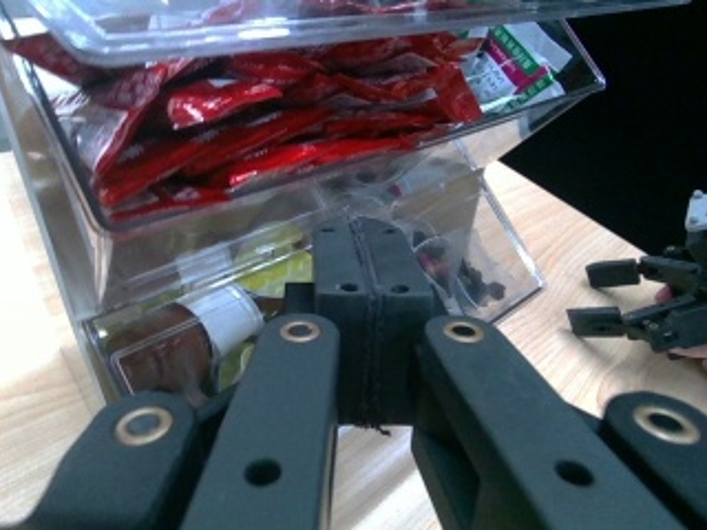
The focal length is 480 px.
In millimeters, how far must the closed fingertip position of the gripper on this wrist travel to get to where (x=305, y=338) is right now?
39

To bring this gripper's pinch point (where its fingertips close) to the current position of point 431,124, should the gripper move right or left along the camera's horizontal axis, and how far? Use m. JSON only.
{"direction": "right", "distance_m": 0.024}

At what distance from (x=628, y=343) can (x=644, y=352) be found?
1.3 centimetres

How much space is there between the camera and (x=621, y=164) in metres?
1.146

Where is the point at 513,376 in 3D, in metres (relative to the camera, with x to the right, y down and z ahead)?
(0.022, 0.015, 0.068)

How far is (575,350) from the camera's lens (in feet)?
1.307

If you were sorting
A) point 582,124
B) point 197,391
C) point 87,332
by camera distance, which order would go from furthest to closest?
point 582,124, point 197,391, point 87,332

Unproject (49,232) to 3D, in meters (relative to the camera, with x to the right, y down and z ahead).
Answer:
(-0.096, -0.010, 0.145)

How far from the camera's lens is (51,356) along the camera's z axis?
0.956ft

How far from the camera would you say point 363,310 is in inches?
3.50

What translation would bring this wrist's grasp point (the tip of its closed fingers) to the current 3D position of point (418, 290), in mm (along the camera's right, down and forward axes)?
(9, -2, -22)

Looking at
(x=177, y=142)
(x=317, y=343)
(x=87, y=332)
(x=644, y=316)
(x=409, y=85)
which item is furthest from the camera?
(x=644, y=316)

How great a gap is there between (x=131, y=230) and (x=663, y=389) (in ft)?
1.371

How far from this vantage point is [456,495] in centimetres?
7.1

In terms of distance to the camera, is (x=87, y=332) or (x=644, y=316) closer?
(x=87, y=332)

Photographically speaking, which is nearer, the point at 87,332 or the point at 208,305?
the point at 87,332

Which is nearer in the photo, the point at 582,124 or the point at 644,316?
the point at 644,316

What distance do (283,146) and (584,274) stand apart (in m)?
0.428

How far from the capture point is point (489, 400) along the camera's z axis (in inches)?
2.47

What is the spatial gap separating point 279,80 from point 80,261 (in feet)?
0.297

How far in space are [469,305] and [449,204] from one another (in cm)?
6.9

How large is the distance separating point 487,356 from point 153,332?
0.179 meters

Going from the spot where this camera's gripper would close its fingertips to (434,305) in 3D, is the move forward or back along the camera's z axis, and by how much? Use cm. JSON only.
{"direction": "back", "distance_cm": 2.1}

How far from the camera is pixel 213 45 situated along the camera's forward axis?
0.081m

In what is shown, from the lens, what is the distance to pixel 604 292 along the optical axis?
462 millimetres

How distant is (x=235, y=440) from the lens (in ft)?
0.177

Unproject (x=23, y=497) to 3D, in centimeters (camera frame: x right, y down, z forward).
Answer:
(-17.0, 12.0, 23.3)
